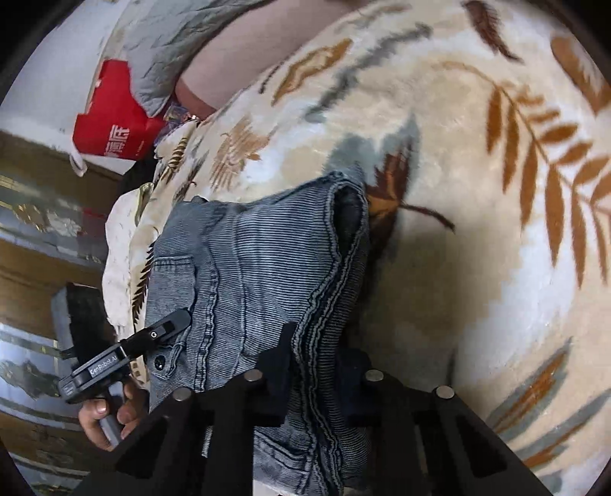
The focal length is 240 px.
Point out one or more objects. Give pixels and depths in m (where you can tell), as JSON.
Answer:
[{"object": "waistband", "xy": [324, 324], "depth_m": 0.107}, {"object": "red bag", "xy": [115, 118]}, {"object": "grey quilted pillow", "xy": [172, 46]}, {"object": "pants", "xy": [260, 260], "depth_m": 0.131}]

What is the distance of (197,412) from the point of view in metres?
0.063

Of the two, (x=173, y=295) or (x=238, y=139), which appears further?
(x=238, y=139)

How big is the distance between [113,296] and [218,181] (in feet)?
1.791

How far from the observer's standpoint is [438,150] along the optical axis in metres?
0.109

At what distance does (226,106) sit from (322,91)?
0.363 meters

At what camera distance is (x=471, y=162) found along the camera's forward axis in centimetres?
9.4

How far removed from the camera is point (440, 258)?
103mm

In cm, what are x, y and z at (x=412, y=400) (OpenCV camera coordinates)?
(3.6, 4.6, 6.7)

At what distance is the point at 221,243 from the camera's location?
15.6 cm

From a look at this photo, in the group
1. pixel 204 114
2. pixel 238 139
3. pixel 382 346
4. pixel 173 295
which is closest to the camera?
pixel 382 346

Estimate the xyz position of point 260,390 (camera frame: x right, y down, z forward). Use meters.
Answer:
(-0.017, 0.044, 0.075)

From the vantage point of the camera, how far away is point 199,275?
173mm

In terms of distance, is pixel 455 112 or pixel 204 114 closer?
pixel 455 112

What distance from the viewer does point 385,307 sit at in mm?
117

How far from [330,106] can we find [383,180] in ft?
0.384

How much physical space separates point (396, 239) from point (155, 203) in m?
0.563

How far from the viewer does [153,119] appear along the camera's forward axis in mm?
521
